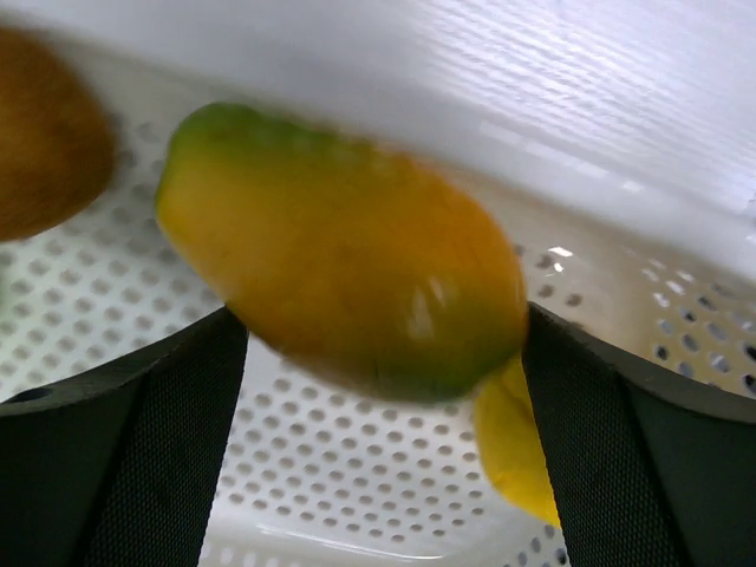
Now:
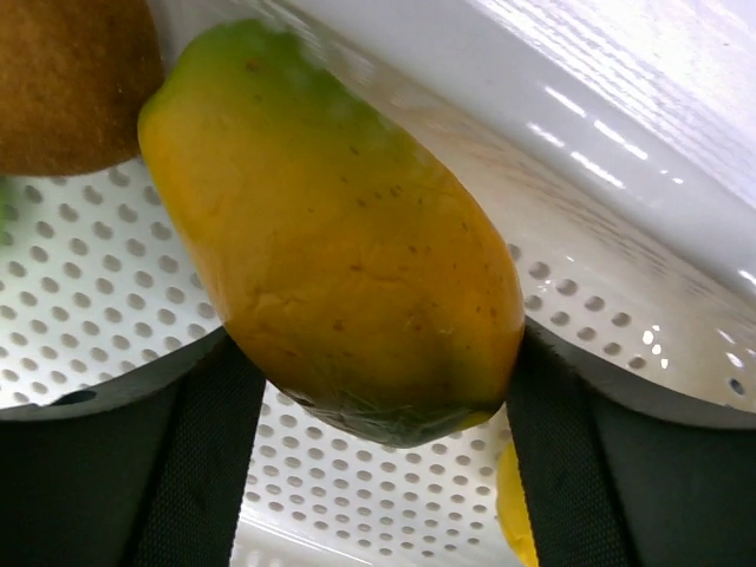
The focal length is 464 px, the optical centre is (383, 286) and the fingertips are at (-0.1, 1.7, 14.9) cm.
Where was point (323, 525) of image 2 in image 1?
[328, 518]
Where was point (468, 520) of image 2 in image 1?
[466, 490]
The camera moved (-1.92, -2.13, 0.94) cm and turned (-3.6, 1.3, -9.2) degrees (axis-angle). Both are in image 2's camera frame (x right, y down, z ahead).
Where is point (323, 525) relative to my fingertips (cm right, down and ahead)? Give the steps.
Match in image 1: (328, 518)
Lens distortion: small
Corrected for the turn = (328, 518) rotated by (3.6, -1.3, 9.2) degrees = (286, 471)
Shift in y = 471 - 525 = -54 px
Pixels from centre = 471 - 286 = 185 px
Depth = (focal length × move down - pixels from centre × move ahead) / shift = (464 × (-2.13) - 185 × 0.94) / (-54) = (-988.32 - 173.9) / (-54) = -1162.22 / (-54) = 21.5 cm
Right of the camera = (x - centre x) × depth / focal length = (323 - 383) × 21.5 / 464 = -2.8 cm
Down from the camera = (y - centre y) × depth / focal length = (525 - 286) × 21.5 / 464 = 11.1 cm
Offset = (right, down, depth) - fingertips = (-2.8, 11.1, 21.5) - (-0.1, 1.7, 14.9) = (-2.7, 9.4, 6.6) cm
Would closing now pinch that exact spot? no
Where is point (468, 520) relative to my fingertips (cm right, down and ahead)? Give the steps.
Match in image 1: (466, 490)
Lens distortion: small
Corrected for the turn = (466, 490) rotated by (3.6, -1.3, 9.2) degrees = (423, 465)
Shift in y = 465 - 520 = -55 px
Pixels from centre = 465 - 286 = 179 px
Depth = (focal length × move down - pixels from centre × move ahead) / shift = (464 × (-2.13) - 179 × 0.94) / (-55) = (-988.32 - 168.26) / (-55) = -1156.58 / (-55) = 21.0 cm
Right of the camera = (x - centre x) × depth / focal length = (468 - 383) × 21.0 / 464 = 3.8 cm
Down from the camera = (y - centre y) × depth / focal length = (520 - 286) × 21.0 / 464 = 10.6 cm
Offset = (right, down, depth) - fingertips = (3.8, 10.6, 21.0) - (-0.1, 1.7, 14.9) = (3.9, 8.9, 6.1) cm
Would closing now pinch that exact spot? no
